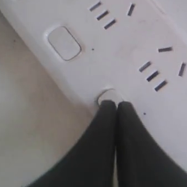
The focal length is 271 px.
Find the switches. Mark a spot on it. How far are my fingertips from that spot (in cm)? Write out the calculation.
Where the fingertips would meet: pixel (117, 135), depth ≈ 12.0 cm
Switches: pixel (65, 43), depth ≈ 14.1 cm
Ahead = object depth - fingertip depth = 14.1 - 12.0 = 2.1 cm
Right of the fingertips ≈ -2.7 cm
Down from the fingertips ≈ -4.2 cm
Straight-line distance = √(ahead² + right² + down²) = √(2.1² + (-2.7)² + (-4.2)²) = 5.4 cm
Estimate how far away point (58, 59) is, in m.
0.14
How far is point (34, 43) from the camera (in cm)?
14.2
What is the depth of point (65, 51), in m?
0.14
